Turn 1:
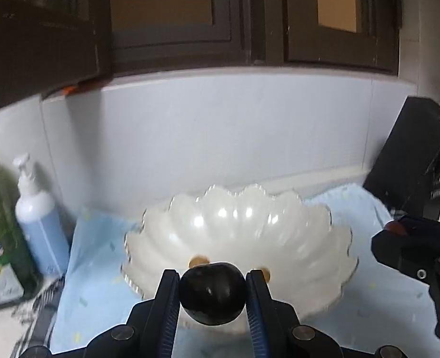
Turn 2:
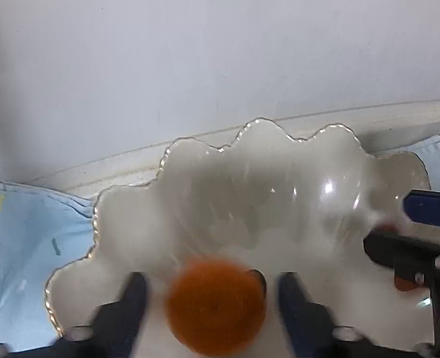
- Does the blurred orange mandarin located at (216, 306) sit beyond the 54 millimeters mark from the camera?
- yes
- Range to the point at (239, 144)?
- 211 millimeters
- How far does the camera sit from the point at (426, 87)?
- 257 millimeters
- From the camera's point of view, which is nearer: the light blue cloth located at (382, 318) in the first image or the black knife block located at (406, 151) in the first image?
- the light blue cloth
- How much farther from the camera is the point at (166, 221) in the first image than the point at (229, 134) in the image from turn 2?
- 191 millimeters
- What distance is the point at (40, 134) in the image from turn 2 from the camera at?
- 174 millimeters
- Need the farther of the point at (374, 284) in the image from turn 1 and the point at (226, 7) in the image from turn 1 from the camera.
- the point at (226, 7) in the image from turn 1
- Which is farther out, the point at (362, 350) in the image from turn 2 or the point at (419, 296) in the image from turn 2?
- the point at (419, 296) in the image from turn 2
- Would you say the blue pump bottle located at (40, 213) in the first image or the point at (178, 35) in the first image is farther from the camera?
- the point at (178, 35) in the first image
